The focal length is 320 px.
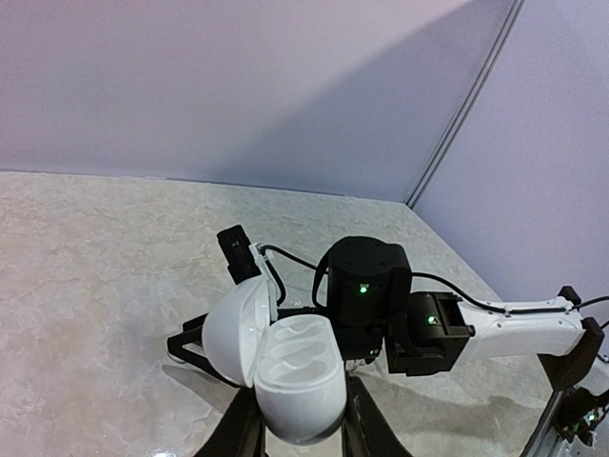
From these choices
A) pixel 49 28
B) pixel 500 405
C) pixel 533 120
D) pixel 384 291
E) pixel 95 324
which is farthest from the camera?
pixel 533 120

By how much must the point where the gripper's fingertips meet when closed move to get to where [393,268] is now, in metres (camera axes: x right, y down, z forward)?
(0.073, -0.018, 0.158)

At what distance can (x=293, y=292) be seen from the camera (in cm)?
47.2

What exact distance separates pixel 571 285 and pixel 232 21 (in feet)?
3.185

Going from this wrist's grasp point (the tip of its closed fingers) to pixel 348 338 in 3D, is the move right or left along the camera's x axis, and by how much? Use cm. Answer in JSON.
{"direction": "right", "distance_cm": 4.3}

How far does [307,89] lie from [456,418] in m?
0.647

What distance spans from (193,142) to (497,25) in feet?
3.070

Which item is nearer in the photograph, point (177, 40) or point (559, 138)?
point (177, 40)

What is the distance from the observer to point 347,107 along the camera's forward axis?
0.703m

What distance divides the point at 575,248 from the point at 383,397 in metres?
0.672

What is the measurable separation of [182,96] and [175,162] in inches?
5.27

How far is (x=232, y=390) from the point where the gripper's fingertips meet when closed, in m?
0.256

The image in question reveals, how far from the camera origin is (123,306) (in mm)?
330

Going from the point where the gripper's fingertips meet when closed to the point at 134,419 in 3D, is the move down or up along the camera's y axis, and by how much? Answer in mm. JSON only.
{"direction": "down", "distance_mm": 127}

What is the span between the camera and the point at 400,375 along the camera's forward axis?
1.341 feet

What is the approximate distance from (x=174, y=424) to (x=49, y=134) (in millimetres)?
497

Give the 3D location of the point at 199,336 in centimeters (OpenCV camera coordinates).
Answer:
(-9.3, 10.1, 27.1)

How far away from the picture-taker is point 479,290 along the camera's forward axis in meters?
0.731

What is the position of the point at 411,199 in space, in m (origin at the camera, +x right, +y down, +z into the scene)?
(0.376, -0.085, 1.068)

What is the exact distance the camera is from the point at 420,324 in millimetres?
283

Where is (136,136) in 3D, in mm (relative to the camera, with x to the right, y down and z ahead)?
(-298, -158, 518)

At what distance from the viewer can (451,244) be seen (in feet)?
3.116

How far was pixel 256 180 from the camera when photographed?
71.4 cm

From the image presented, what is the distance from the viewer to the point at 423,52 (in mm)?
698

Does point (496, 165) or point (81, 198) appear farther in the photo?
point (496, 165)

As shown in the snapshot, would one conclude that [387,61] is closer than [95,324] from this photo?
No

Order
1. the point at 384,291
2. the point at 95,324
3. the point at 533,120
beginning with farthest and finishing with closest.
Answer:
the point at 533,120, the point at 95,324, the point at 384,291
